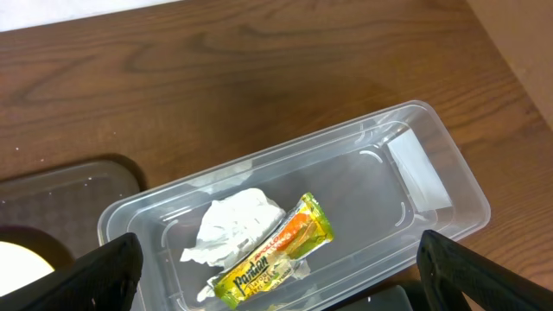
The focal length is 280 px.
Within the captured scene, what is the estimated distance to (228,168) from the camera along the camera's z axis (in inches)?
9.77

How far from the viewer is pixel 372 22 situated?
0.428 meters

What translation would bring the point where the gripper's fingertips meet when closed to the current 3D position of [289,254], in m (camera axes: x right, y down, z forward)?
(0.016, 0.066, 0.187)

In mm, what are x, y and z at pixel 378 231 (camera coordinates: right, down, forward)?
(125, 92, 333)

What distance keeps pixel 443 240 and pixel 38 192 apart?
0.384 meters

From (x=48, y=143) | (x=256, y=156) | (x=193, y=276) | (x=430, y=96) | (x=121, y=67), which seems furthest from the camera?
(x=430, y=96)

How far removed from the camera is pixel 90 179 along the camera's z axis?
0.316 m

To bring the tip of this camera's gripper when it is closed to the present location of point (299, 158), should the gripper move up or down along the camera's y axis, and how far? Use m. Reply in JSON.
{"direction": "up", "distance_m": 0.030}

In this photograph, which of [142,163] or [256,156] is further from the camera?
[142,163]

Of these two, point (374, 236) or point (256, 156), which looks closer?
point (256, 156)

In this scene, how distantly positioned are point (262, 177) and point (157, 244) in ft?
0.437

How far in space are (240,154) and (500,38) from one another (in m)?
0.440

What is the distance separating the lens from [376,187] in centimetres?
34.9

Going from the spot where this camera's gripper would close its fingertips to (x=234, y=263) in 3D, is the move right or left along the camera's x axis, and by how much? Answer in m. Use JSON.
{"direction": "left", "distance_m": 0.039}

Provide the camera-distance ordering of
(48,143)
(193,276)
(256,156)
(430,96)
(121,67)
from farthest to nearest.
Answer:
(430,96), (121,67), (48,143), (193,276), (256,156)

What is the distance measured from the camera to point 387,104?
0.388m

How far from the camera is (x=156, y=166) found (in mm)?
330

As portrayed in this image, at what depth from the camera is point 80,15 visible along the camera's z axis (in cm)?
37.8

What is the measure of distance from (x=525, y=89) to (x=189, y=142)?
49.6cm

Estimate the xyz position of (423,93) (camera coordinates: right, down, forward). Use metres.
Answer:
(0.214, -0.087, 0.398)

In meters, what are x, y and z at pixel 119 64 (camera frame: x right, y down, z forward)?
(-0.203, -0.118, 0.366)

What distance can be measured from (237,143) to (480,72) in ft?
1.256

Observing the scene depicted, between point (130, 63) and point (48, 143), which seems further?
point (130, 63)

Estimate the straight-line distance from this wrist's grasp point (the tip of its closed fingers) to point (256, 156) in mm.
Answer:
161

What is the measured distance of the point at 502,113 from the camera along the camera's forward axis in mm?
403

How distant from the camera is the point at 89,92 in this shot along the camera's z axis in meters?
0.350

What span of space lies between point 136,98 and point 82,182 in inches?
4.61
